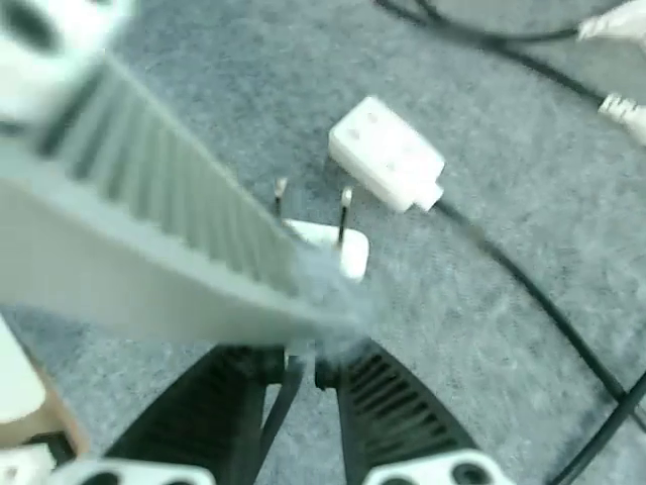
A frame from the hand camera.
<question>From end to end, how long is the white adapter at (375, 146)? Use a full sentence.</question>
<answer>From one end to the other, the white adapter at (375, 146) is roughly 5.6 cm.</answer>
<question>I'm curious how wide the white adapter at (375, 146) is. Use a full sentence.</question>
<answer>Side to side, the width of the white adapter at (375, 146) is about 3.3 cm.</answer>
